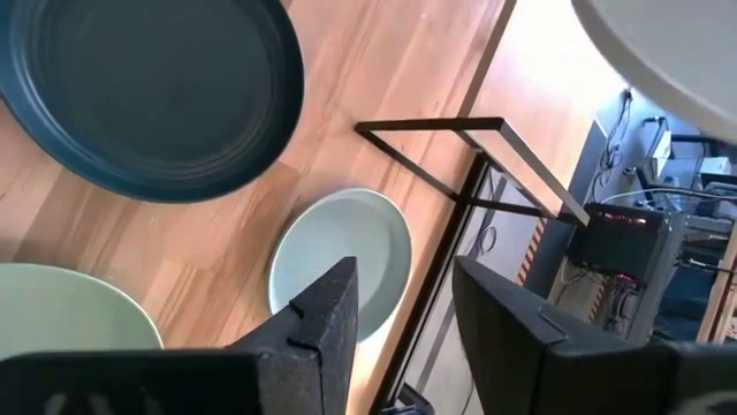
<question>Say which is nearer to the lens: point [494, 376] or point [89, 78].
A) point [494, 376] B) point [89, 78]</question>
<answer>A</answer>
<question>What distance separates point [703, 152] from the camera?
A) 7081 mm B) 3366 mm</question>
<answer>B</answer>
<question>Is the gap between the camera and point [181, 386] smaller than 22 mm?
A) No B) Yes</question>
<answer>A</answer>
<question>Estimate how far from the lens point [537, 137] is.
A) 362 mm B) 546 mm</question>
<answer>A</answer>
